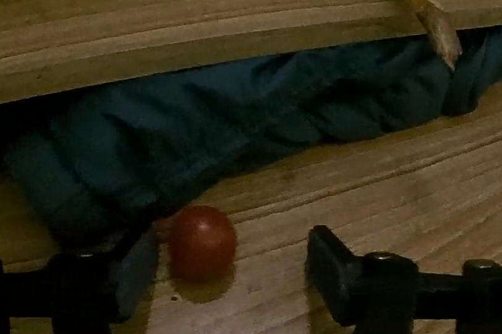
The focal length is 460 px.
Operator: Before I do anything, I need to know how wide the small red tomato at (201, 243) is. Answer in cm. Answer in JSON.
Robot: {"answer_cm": 2.4}
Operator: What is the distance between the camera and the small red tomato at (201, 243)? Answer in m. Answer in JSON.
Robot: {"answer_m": 0.148}
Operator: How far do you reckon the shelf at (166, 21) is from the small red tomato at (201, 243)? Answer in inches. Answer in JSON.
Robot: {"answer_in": 3.1}
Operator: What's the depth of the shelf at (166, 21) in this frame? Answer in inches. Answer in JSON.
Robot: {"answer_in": 6.5}
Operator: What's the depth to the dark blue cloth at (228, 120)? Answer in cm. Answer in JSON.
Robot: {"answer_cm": 16.9}
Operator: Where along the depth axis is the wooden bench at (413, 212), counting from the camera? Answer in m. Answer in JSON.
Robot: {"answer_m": 0.188}
